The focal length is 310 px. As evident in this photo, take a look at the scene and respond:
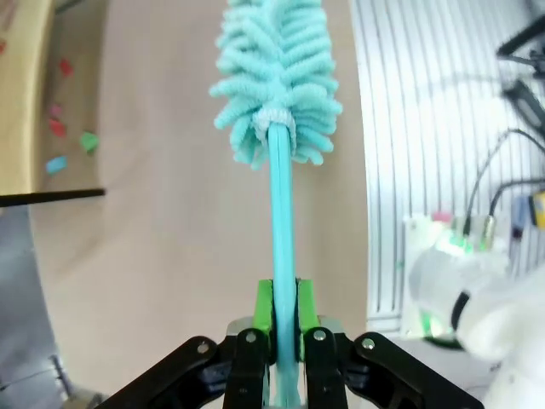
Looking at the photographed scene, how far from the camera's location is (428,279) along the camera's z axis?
47.4 cm

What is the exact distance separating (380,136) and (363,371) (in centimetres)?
50.3

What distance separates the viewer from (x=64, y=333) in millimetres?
479

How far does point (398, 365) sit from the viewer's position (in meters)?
0.09

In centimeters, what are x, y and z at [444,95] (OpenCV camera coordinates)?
(32.5, -22.3, 51.1)

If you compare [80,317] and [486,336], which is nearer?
[486,336]

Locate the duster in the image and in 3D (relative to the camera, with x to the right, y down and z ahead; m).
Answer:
(278, 80), at (0.001, -0.058, 0.131)

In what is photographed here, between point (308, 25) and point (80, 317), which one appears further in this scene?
point (80, 317)

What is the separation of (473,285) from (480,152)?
29.5 cm

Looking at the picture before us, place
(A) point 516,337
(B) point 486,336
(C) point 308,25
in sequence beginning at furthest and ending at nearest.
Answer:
1. (B) point 486,336
2. (A) point 516,337
3. (C) point 308,25

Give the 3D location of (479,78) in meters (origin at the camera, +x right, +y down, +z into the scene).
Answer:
(0.417, -0.270, 0.497)

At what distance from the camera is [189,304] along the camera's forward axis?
1.451 feet

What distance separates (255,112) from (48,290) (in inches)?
23.27

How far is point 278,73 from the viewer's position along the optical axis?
13.1 cm

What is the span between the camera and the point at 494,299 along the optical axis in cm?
29.7

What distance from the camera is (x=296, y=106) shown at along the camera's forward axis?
0.447 feet

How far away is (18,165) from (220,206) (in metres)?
0.28

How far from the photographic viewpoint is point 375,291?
551mm
